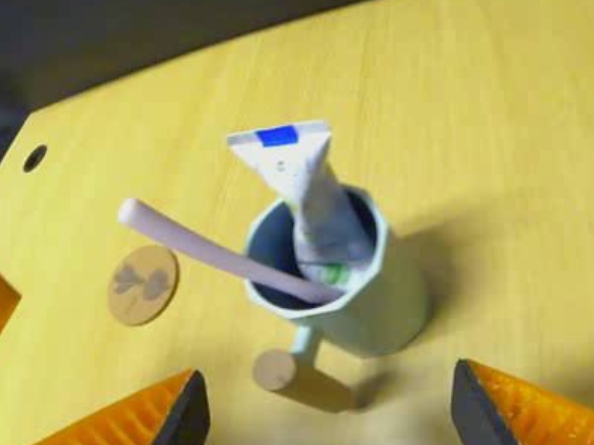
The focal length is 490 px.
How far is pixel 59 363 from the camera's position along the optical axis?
1.353 ft

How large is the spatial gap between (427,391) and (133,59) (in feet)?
1.900

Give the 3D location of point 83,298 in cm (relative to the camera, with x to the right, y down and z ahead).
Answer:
(-21.3, 9.0, 44.7)

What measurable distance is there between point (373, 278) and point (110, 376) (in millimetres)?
284

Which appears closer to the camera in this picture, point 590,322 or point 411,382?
point 590,322

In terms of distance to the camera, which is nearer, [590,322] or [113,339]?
[590,322]

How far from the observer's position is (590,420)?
0.099m

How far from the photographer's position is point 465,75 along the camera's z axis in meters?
0.384

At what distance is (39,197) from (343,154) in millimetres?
443

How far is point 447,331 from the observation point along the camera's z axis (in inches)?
10.95

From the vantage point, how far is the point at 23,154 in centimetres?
69.9

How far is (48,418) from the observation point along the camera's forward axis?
0.379 metres

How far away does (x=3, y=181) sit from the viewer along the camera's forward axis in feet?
2.244

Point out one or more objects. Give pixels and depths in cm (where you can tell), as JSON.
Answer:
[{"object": "round coaster", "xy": [143, 284], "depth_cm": 41.8}, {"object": "toothbrush", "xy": [218, 253]}, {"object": "toothpaste tube", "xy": [309, 200], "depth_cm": 21.6}, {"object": "pale cup", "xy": [354, 298], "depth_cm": 20.9}]

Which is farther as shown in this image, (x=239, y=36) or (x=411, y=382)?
(x=239, y=36)

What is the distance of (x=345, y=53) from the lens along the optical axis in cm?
47.8

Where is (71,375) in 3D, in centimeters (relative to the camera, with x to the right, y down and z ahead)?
(-21.0, 16.6, 39.8)

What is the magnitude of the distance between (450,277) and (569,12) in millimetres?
313
